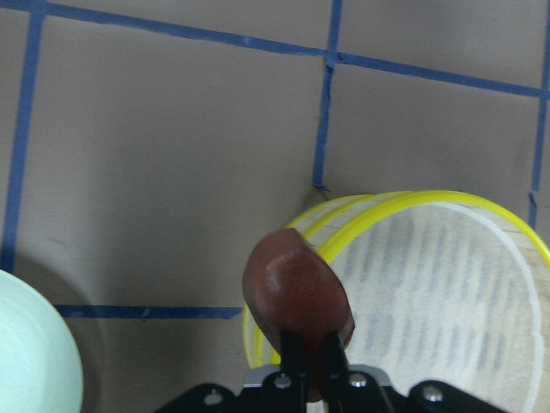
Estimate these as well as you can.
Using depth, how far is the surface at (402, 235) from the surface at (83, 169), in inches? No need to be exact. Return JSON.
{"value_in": 10}
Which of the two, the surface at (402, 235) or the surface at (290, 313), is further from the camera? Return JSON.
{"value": "surface at (402, 235)"}
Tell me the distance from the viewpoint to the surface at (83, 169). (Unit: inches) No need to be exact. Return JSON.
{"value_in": 13}
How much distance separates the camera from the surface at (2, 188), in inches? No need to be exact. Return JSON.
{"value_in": 12}
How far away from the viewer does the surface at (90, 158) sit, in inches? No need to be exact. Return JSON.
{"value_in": 13}
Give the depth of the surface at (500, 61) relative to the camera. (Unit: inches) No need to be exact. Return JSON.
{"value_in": 16}
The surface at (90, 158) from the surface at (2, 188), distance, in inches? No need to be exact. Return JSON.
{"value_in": 3}
